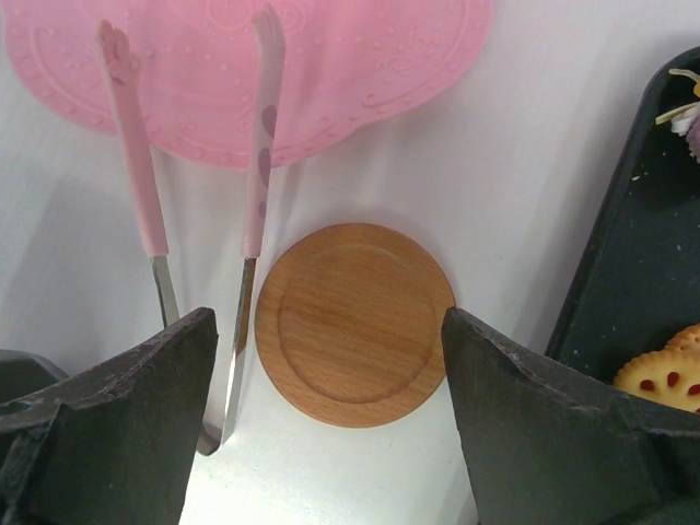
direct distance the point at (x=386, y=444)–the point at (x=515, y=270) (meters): 0.098
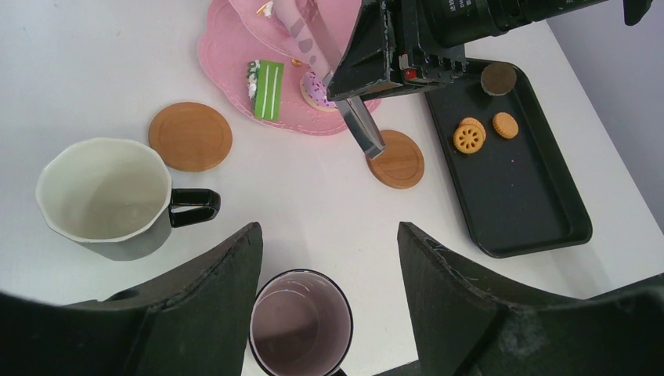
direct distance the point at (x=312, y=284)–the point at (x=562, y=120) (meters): 0.614
